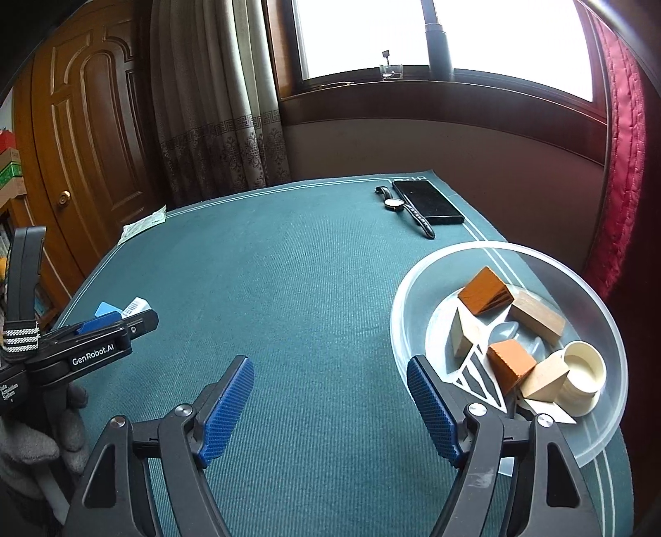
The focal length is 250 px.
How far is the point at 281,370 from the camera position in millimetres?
190

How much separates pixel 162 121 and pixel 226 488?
1247mm

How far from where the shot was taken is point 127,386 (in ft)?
0.591

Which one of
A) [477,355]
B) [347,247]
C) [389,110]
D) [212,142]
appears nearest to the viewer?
[477,355]

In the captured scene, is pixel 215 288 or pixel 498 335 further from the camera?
pixel 215 288

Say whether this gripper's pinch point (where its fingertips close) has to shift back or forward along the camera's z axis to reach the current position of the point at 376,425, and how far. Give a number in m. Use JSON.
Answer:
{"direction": "forward", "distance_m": 0.020}

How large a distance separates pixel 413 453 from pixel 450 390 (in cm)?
8.0

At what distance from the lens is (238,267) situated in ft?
0.992

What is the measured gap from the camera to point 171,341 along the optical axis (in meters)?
0.221

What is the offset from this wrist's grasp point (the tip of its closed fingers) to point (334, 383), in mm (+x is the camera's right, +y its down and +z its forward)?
(0, 30, 48)

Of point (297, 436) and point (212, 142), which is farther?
point (212, 142)

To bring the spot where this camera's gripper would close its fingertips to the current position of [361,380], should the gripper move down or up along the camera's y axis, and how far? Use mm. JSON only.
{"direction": "down", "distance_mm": 28}

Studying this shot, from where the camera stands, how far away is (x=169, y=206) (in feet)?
3.465

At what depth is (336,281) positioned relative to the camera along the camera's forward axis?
0.261 meters

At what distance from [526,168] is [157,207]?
1.493 m

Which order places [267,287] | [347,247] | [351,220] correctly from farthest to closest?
1. [351,220]
2. [347,247]
3. [267,287]

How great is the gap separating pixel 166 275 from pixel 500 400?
404 mm

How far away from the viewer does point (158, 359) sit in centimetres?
20.5

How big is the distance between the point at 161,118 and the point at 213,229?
2.896ft

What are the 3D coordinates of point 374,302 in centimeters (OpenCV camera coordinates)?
(3.9, 1.0, 23.3)

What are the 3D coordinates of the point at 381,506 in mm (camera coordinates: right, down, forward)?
(29, 126, 107)

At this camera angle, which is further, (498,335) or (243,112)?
(243,112)

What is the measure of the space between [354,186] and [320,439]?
1.456 ft

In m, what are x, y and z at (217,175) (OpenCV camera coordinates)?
(-0.479, -0.480, 0.905)

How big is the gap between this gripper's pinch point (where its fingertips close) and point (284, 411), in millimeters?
68

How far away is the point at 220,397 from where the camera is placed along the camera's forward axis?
8.1 centimetres

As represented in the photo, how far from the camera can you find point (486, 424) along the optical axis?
0.061 metres
